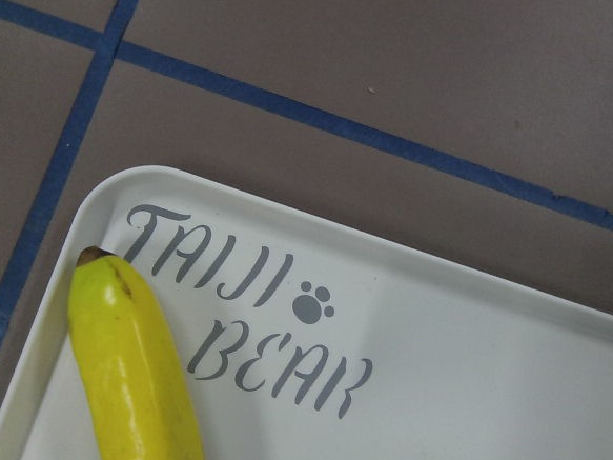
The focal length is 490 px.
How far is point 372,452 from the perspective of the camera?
0.226 m

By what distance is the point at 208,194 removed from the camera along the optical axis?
225 millimetres

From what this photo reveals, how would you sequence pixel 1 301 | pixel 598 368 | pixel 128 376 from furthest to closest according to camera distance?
1. pixel 598 368
2. pixel 1 301
3. pixel 128 376

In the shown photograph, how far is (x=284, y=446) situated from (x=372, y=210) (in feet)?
0.384

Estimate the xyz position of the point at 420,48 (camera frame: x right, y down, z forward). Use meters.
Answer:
(0.059, -0.093, 0.251)

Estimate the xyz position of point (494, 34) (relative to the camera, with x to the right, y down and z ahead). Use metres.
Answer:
(0.099, -0.103, 0.256)

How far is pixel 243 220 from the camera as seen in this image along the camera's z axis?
230 millimetres

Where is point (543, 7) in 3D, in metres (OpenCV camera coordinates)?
(0.128, -0.120, 0.261)

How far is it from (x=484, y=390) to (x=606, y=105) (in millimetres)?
164

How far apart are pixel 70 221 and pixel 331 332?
130 millimetres

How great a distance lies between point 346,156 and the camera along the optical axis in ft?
0.790

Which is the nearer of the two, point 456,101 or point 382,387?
point 382,387

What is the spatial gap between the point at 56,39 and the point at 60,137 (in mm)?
48

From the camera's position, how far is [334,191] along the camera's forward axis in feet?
0.782

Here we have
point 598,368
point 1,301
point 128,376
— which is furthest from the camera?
point 598,368

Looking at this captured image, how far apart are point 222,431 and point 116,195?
11.6cm

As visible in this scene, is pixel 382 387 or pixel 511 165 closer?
pixel 382 387

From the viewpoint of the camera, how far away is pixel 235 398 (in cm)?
22.2

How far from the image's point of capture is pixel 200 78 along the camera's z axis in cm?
23.8

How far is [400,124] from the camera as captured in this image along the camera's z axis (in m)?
0.246

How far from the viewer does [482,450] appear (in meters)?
0.231
